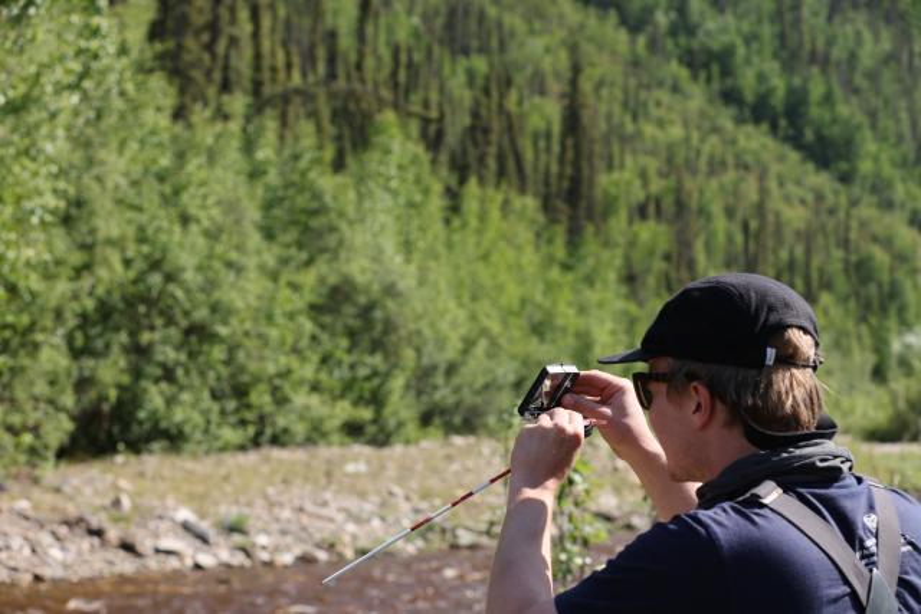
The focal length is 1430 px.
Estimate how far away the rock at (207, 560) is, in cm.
1821.9
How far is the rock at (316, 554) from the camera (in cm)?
1929.7
